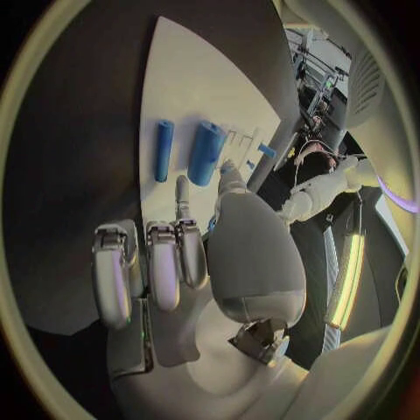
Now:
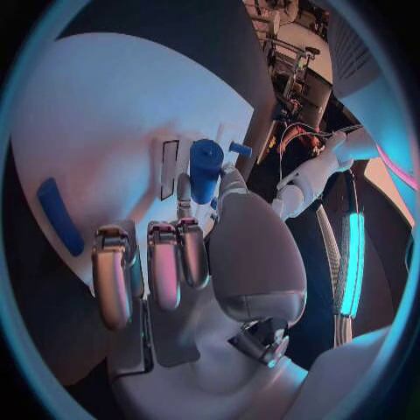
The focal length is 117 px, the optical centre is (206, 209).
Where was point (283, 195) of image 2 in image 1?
[294, 199]
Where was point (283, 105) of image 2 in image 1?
[306, 120]
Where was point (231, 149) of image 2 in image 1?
[259, 148]
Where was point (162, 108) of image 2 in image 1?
[229, 108]
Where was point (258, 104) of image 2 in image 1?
[283, 114]
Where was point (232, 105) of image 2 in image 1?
[266, 115]
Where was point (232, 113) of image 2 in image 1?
[264, 121]
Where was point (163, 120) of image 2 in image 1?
[228, 115]
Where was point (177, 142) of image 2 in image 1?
[234, 132]
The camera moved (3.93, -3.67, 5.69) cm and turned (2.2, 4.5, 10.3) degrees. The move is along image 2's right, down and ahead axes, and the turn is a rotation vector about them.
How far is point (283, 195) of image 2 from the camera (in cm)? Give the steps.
Same point in image 1: (294, 199)
Lens distortion: too large to triangulate
Estimated depth ≈ 33.5 cm
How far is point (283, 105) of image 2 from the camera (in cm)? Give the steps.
Same point in image 1: (306, 120)
Lens distortion: too large to triangulate
Estimated depth ≈ 42.9 cm
